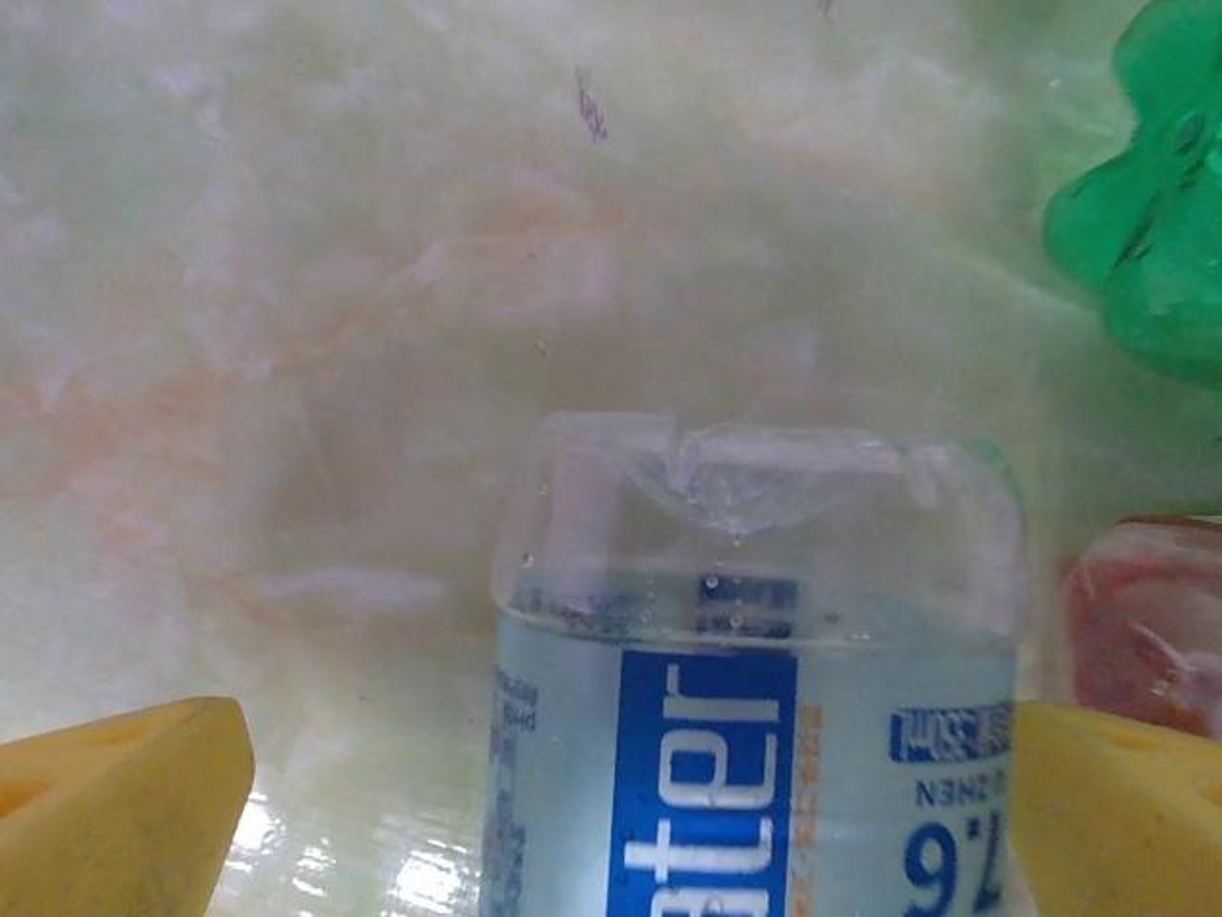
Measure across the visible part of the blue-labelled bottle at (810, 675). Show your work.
Actual span ~ 5.2 cm
Edges: (497, 663), (1014, 683)
Span in the image = sqrt((1014 - 497)**2 + (683 - 663)**2) = 517 px
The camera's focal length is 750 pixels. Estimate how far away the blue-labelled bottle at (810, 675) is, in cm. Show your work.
Depth = focal length * actual span / span in the image = 750 * 5.2 / 517 = 7.5 cm
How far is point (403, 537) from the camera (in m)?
0.121
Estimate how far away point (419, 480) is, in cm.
12.1
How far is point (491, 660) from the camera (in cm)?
12.2
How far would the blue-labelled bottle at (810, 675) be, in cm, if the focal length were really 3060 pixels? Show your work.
Depth = focal length * actual span / span in the image = 3060 * 5.2 / 517 = 30.8 cm
